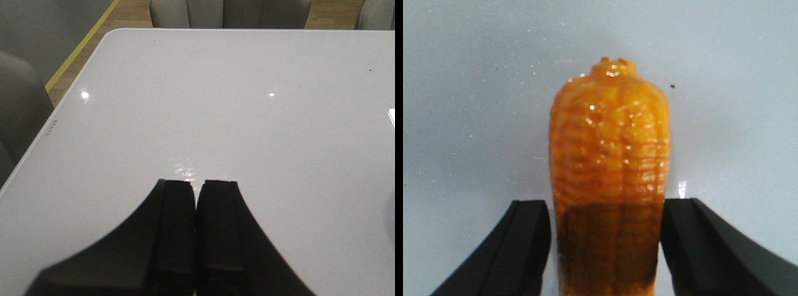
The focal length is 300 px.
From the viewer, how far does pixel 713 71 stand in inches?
5.00

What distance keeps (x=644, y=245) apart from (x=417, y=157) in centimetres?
10.3

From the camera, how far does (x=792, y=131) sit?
0.13m

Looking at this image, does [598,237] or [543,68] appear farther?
[543,68]

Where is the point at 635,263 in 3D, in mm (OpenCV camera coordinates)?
(12, 41, 101)

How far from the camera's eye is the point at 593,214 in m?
0.10

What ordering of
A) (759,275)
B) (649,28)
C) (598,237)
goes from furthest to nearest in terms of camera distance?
1. (649,28)
2. (598,237)
3. (759,275)

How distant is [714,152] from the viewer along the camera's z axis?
0.13 metres

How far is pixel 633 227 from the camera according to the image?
9.7 centimetres

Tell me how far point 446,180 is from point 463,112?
0.03 meters

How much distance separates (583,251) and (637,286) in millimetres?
23

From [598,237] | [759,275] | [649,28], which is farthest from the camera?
[649,28]

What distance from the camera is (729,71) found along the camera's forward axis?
0.13 m

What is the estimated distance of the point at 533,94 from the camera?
0.13 metres

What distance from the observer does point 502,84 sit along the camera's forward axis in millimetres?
128

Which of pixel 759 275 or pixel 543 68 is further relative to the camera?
pixel 543 68

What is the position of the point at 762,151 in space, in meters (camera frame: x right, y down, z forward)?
(0.072, 0.005, 0.134)

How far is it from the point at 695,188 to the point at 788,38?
7.3 cm

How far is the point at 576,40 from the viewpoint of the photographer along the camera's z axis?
0.407 feet

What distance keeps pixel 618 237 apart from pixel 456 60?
0.10 m

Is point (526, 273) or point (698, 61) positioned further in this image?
point (698, 61)

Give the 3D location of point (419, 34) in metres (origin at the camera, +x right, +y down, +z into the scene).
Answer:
(-0.072, -0.043, 0.123)

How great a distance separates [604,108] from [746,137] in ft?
0.25
